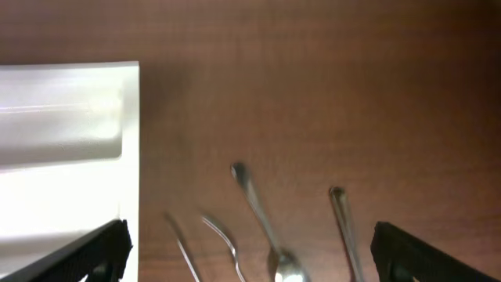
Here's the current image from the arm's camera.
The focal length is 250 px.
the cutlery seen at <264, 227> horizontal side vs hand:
Right.
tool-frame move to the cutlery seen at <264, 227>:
Right: 0.8 inches; down: 6.1 inches; forward: 6.6 inches.
